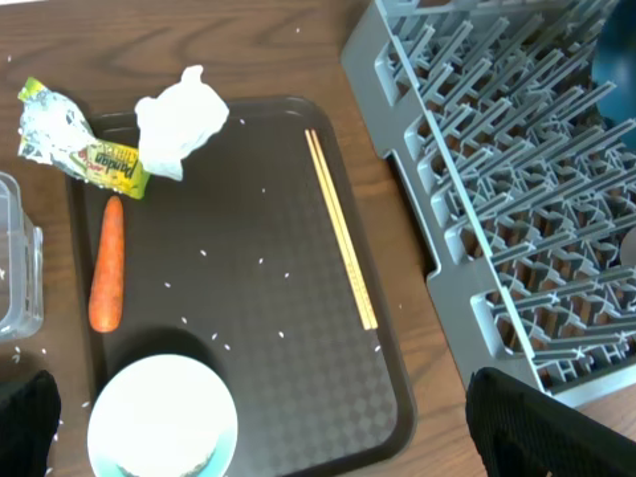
Q1. Along the gripper's pointing axis, does a displacement of 5 inches bring the fingertips beyond the plane level with the carrot located at <106, 289>?
A1. No

Q2. From the wrist camera's view, toward which side should the carrot located at <106, 289> be moved to get in line with the gripper?
A2. Right

Q3. Is the gripper on the left-hand side of the white tissue located at <179, 118>?
A3. No

Q4. From what you can see on screen, is the carrot located at <106, 289> up or down from the white tissue located at <179, 118>?
A4. Down

